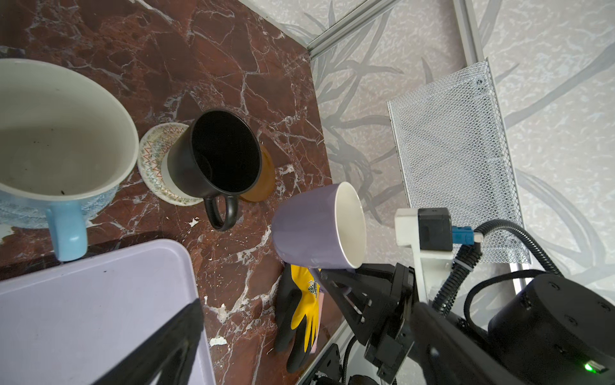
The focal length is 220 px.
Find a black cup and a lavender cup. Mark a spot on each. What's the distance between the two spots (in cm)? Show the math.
Black cup: pixel (216, 156), depth ≈ 30.5 cm
Lavender cup: pixel (316, 229), depth ≈ 21.5 cm
Offset in the image plane ≈ 16.0 cm
Depth offset = 30.5 - 21.5 = 9.0 cm
Distance = √(offset in the image plane² + depth offset²) = √(16.0² + 9.0²) = 18.4 cm
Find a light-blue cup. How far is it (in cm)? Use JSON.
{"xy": [63, 150], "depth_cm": 20.6}
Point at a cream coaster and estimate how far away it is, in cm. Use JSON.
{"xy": [156, 163], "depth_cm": 27.1}
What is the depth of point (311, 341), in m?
0.37
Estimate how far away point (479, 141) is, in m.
0.47
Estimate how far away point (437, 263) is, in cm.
19.1
